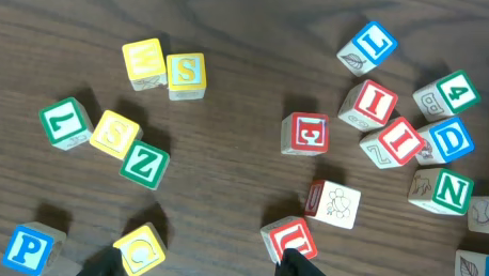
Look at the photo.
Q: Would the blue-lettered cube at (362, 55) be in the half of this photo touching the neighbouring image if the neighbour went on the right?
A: Yes.
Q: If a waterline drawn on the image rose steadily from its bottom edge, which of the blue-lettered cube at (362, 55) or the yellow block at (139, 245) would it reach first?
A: The yellow block.
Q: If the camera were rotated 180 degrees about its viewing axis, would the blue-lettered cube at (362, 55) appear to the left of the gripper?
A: Yes.
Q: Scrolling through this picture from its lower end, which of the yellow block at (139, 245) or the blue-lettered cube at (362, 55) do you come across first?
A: The yellow block.
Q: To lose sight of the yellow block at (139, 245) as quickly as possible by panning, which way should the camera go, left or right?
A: Right.
